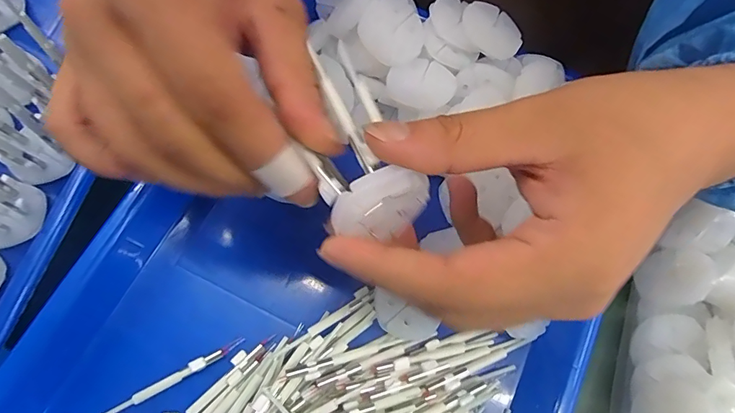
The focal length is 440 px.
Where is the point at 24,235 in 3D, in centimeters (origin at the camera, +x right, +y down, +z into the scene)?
(-19.0, 1.6, 24.6)

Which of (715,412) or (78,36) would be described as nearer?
(78,36)

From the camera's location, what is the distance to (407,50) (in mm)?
253

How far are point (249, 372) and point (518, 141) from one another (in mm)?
171

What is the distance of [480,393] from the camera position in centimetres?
21.2

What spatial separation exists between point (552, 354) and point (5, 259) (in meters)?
0.297

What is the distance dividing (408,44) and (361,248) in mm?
149

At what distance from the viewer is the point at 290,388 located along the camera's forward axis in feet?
0.712

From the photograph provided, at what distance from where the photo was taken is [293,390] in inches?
8.54

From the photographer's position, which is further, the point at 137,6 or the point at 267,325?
the point at 267,325

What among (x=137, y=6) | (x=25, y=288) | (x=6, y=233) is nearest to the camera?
(x=137, y=6)

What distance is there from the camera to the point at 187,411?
21.9cm

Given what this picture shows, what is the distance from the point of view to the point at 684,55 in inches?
7.94

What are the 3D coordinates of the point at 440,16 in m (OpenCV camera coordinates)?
(0.043, -0.111, 0.258)

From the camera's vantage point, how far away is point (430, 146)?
144 millimetres

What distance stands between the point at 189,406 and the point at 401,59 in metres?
0.216

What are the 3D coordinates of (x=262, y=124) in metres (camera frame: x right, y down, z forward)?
(-0.035, -0.027, 0.148)

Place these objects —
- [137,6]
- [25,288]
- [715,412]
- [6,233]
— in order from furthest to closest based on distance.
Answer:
[6,233] → [25,288] → [715,412] → [137,6]

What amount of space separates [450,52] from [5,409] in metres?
0.287

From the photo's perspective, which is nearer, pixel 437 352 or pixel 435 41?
pixel 437 352

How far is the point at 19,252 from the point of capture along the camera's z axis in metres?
0.245

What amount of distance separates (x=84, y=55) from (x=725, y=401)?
300 millimetres

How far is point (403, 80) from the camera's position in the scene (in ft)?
0.818
